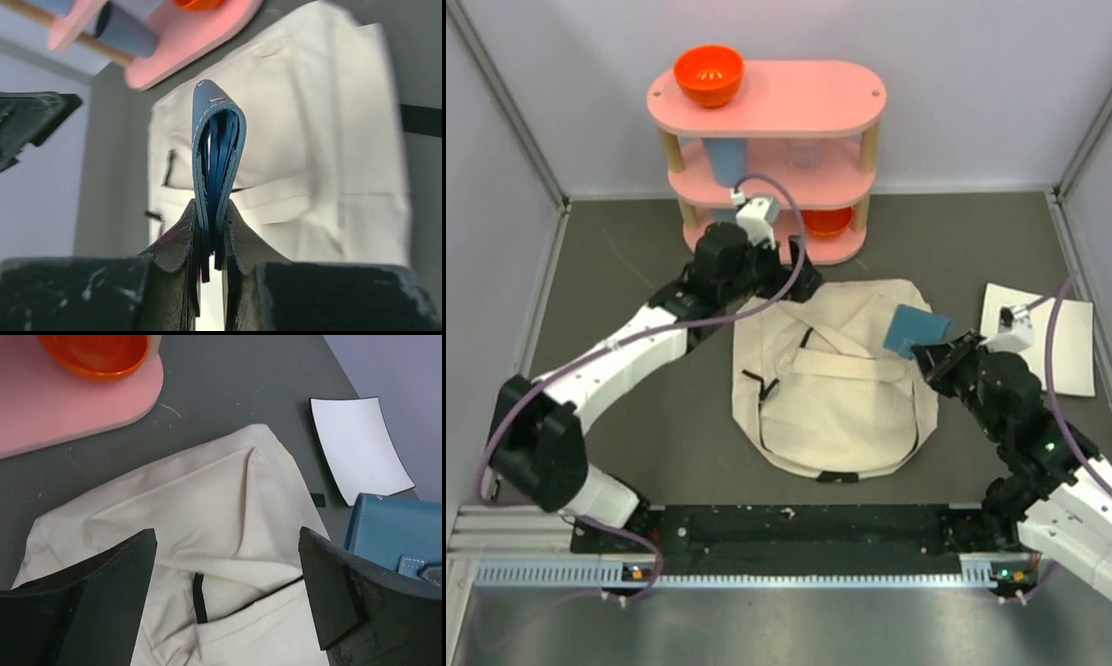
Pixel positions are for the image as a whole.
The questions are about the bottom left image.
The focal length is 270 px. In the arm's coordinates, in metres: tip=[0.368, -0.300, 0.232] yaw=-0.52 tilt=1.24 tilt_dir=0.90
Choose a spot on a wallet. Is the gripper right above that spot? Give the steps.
Wallet: at (386, 535)
Spot straight below the gripper: (174, 560)
Gap right in the picture ~ 0.177 m
Gap up in the picture ~ 0.022 m
Picture right, in the arm's axes = (cos(yaw), sin(yaw)) = (cos(-0.52), sin(-0.52)) = (0.868, -0.497)
Picture up, in the arm's axes = (-sin(yaw), cos(yaw)) = (0.497, 0.868)
Move = gap right * picture right + gap up * picture up = 0.177 * (0.868, -0.497) + 0.022 * (0.497, 0.868) = (0.165, -0.069) m
New position = tip + move = (0.368, -0.300) + (0.165, -0.069) = (0.533, -0.369) m
Distance to move = sqrt(0.165**2 + (-0.069)**2) = 0.179 m
Lined up (within 0.02 m)? 0.179 >= 0.02, so no
